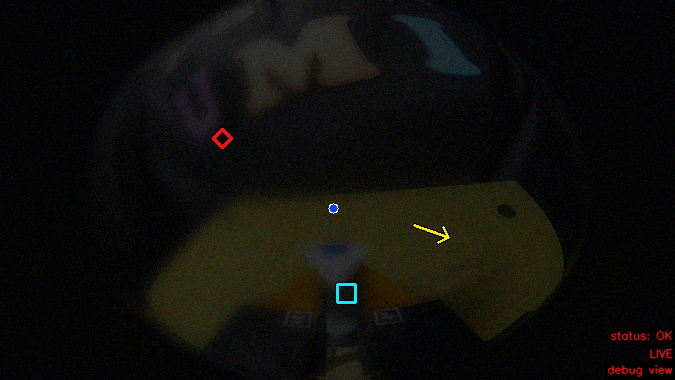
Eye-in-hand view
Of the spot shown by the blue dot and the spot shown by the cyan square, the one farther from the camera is the spot shown by the blue dot.
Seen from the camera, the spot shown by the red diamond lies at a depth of 453 millimeters.
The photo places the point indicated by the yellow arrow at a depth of 244 millimeters.
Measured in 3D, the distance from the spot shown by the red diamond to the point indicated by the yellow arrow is 698 millimeters.
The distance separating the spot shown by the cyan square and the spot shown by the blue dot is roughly 330 millimeters.
